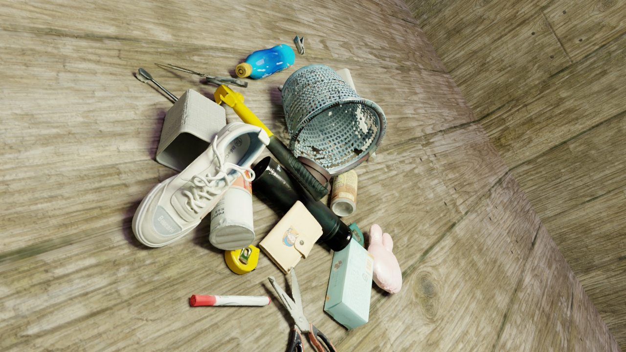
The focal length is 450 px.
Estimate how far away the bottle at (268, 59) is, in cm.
106.7
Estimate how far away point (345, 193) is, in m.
1.023
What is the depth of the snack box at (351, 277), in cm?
90.4
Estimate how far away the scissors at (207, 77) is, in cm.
86.6
